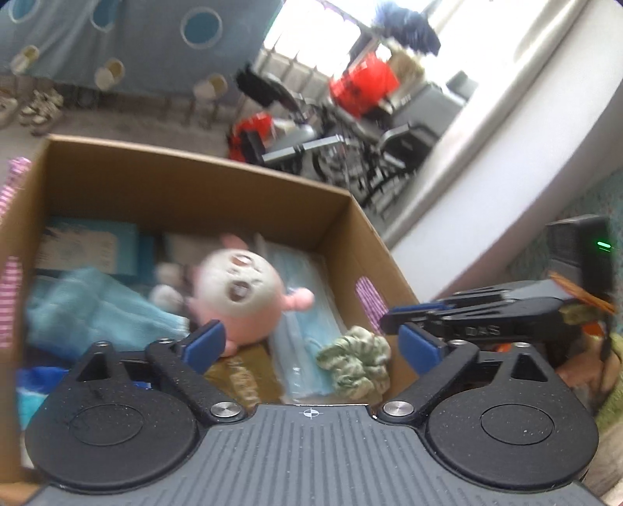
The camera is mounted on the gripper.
The cardboard box near (195, 171) and the spot at pixel (202, 95) differ in depth, and the closer of them is the cardboard box near (195, 171).
The distance from the green scrunchie near (356, 364) to the spot at pixel (175, 242) is 23.1 cm.
The camera is separated from the green scrunchie near (356, 364) by 27.9 cm.
